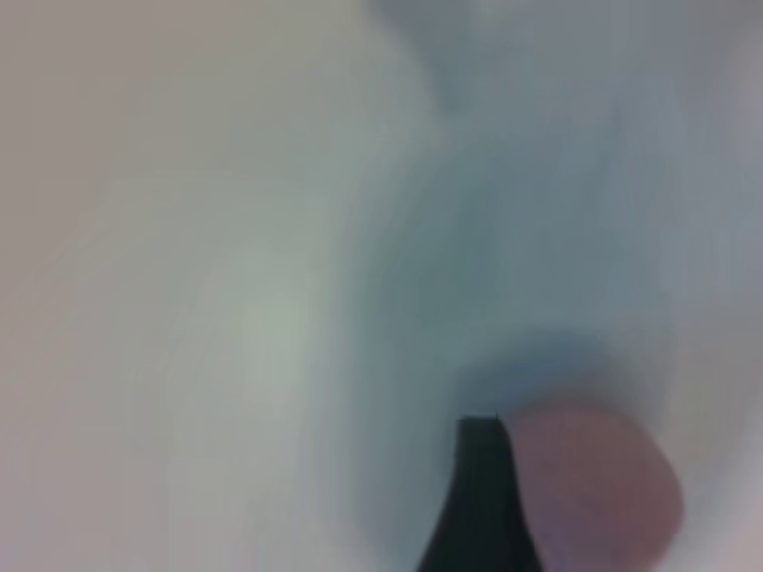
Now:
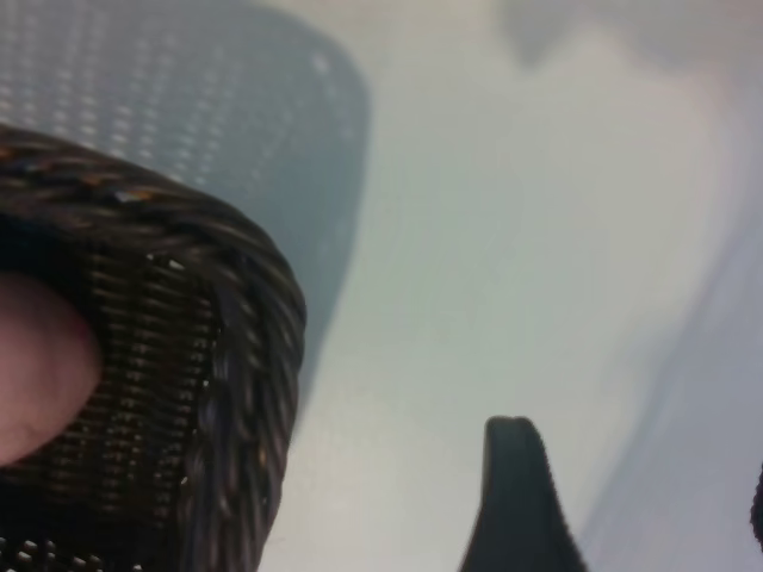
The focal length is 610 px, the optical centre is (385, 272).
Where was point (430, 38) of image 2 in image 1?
out of view
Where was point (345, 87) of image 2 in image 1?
out of view
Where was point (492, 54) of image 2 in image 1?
out of view
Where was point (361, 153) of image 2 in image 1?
out of view
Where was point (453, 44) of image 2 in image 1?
out of view
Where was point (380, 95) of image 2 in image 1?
out of view
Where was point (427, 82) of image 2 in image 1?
out of view
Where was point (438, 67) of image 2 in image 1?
out of view
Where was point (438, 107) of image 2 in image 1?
out of view
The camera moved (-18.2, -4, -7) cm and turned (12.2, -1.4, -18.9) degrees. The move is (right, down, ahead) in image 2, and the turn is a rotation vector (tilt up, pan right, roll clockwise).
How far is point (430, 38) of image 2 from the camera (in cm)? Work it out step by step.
In image 1: out of view, so can't triangulate
Depth ≈ 20.4 cm
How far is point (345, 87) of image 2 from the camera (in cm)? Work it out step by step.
In image 1: out of view, so can't triangulate
Depth ≈ 20.3 cm
